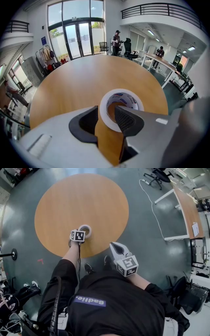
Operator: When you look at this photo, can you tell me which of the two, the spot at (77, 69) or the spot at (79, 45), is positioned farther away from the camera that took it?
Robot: The spot at (79, 45) is more distant.
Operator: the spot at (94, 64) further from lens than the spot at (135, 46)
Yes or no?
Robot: no
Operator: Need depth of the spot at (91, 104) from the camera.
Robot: It's about 0.17 meters away.
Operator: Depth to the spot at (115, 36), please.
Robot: 1.93 meters.
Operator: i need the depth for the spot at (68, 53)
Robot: Maybe 2.37 meters.
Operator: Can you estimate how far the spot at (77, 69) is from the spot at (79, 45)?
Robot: I'd say 3.34 meters.
